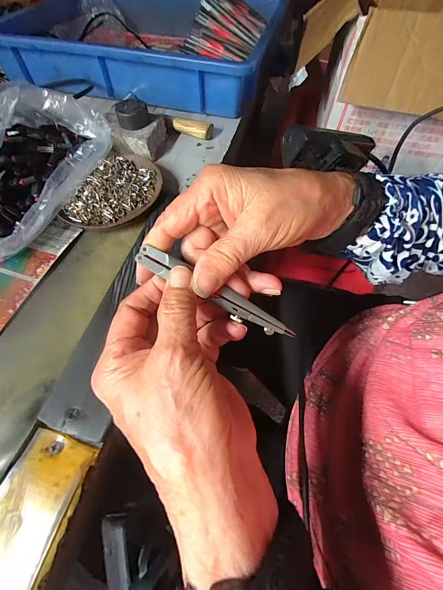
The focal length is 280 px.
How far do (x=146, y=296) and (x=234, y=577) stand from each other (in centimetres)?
12.6

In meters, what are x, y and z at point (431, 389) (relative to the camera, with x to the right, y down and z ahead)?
(0.128, 0.054, 0.196)

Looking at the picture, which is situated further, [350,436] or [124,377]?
[350,436]

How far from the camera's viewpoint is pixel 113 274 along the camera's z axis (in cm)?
25.6

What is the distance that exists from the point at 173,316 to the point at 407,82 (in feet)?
1.380

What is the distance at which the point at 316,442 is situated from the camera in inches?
10.74

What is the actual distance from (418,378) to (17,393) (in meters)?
0.275

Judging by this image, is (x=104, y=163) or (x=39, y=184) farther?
(x=104, y=163)

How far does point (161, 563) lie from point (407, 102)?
492 millimetres

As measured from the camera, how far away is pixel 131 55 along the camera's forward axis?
1.049ft

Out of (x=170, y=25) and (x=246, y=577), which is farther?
(x=170, y=25)

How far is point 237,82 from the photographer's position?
323mm

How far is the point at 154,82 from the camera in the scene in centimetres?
35.4

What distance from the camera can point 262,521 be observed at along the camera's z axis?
140 mm

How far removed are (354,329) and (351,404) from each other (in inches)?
3.57

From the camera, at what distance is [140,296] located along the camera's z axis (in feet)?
0.568

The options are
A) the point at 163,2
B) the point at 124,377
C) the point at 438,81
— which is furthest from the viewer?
the point at 163,2

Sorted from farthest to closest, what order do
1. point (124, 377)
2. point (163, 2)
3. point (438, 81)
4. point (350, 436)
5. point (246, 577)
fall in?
point (163, 2) → point (438, 81) → point (350, 436) → point (124, 377) → point (246, 577)

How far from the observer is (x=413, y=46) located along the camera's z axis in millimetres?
317

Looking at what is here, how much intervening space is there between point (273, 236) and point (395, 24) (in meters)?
0.373

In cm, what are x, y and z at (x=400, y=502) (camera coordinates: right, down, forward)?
(10.1, 11.5, 19.0)

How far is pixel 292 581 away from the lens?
13.8 centimetres

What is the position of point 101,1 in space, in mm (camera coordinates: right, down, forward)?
(-234, -575, 457)
